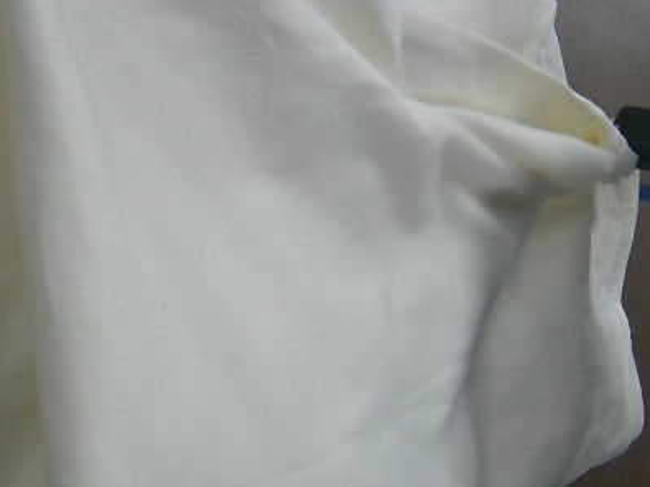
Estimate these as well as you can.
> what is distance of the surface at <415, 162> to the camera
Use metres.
0.278
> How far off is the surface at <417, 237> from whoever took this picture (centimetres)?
28.9
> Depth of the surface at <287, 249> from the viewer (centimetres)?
24.3
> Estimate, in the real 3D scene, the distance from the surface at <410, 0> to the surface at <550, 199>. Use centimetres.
11.3
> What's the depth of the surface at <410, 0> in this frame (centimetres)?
29.8
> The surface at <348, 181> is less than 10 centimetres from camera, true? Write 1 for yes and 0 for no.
0
